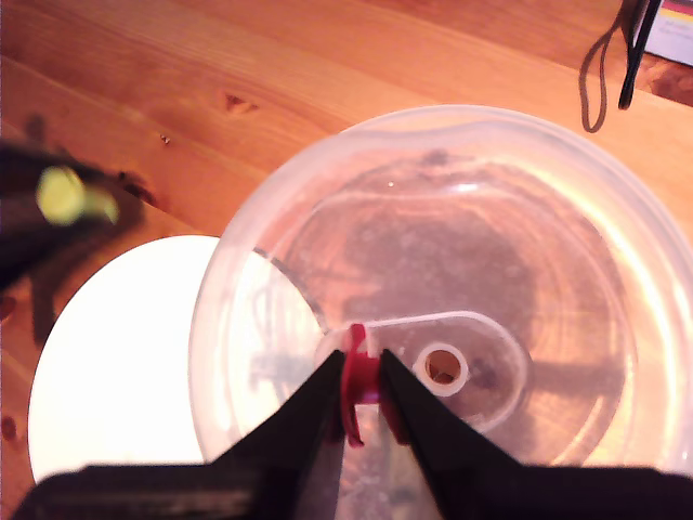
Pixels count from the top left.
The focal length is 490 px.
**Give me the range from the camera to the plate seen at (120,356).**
31.7 cm.

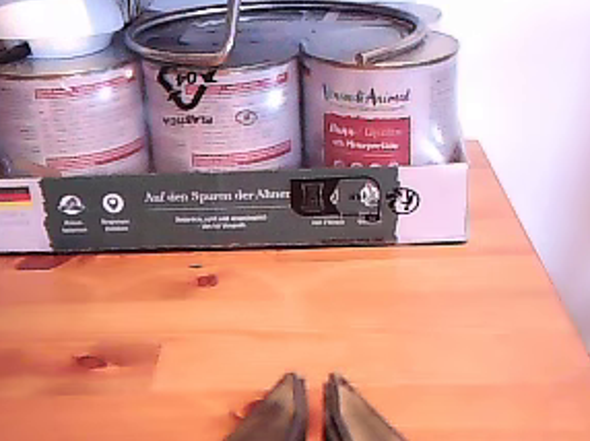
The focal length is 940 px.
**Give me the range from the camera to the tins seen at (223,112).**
56.8 cm.

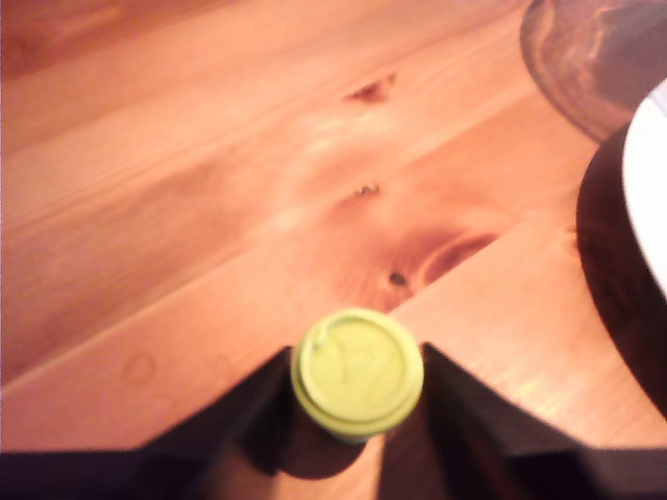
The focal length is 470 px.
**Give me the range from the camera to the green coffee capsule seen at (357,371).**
10.7 cm.

